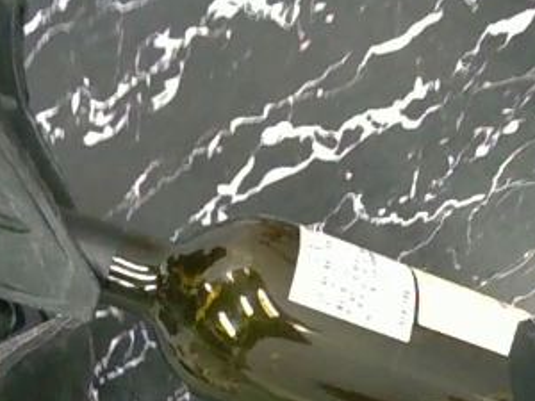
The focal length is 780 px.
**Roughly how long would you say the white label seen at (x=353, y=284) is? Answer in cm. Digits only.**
4.4

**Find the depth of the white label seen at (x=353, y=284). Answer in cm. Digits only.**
26.9

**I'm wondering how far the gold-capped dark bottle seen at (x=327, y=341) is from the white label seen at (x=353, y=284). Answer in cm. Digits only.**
2.2

